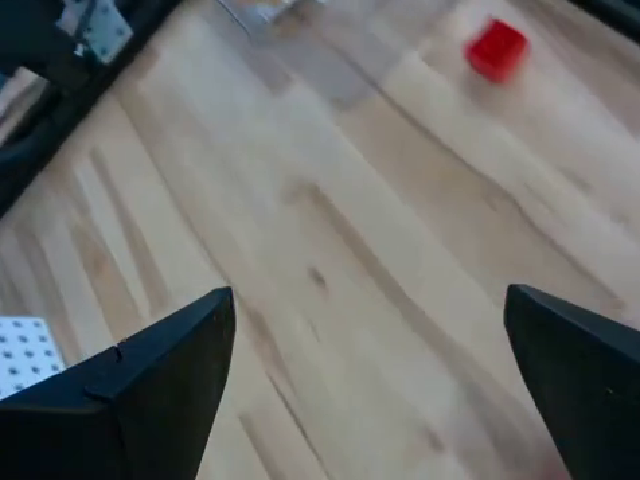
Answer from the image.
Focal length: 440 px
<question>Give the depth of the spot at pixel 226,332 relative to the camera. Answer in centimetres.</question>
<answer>Somewhere near 9.9 centimetres.</answer>
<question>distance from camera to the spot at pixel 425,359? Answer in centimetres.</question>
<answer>Looks like 30.4 centimetres.</answer>
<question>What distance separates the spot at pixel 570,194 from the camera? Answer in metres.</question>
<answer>Close to 0.281 metres.</answer>
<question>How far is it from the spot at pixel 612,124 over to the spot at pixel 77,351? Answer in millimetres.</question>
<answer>I get 525 millimetres.</answer>
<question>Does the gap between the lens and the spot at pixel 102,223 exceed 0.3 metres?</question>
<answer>yes</answer>
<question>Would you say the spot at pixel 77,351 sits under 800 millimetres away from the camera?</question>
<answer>yes</answer>
